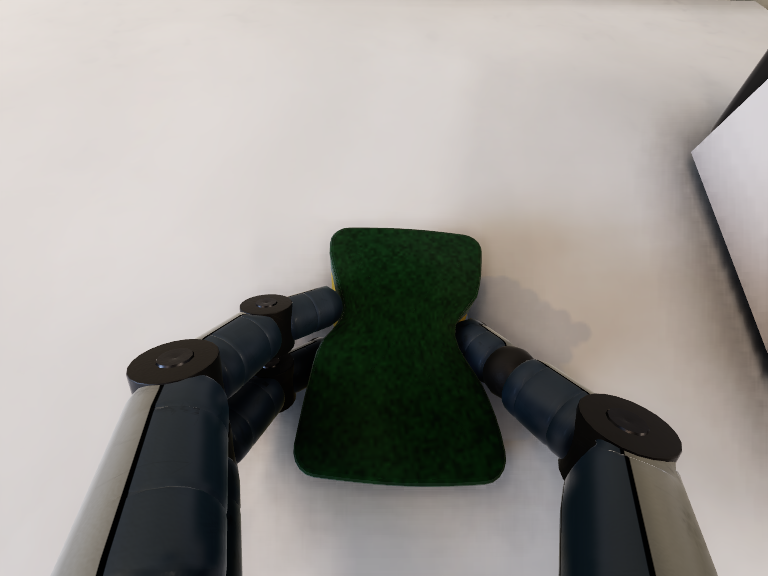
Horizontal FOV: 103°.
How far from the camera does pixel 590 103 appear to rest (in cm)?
24.3

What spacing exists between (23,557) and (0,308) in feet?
0.354

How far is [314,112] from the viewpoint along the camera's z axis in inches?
8.85

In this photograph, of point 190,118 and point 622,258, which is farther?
point 190,118

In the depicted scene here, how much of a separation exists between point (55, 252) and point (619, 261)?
0.987 ft

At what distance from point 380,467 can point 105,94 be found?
1.022 ft

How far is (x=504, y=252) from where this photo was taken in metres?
0.171

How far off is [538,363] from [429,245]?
0.062 meters

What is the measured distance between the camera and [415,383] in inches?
4.07

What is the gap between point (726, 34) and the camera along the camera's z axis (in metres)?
0.310

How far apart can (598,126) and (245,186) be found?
0.254 meters

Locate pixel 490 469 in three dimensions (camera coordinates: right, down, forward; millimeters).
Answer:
(31, 54, 91)

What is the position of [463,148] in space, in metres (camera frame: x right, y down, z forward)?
(0.054, -0.096, 0.212)

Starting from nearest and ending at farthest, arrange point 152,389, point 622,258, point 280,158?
1. point 152,389
2. point 622,258
3. point 280,158

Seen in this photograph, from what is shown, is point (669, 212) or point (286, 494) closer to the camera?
point (286, 494)

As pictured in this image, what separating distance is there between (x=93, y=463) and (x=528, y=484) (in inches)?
6.51

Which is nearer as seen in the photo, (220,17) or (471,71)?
(471,71)

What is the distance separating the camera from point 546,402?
83 millimetres

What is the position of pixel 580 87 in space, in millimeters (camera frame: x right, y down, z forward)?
(161, -165, 254)

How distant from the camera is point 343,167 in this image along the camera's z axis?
198mm

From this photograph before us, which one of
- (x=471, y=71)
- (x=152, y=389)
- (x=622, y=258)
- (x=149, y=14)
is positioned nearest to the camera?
(x=152, y=389)

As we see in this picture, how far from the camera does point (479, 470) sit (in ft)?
0.299

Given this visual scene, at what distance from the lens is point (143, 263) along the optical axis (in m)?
0.159
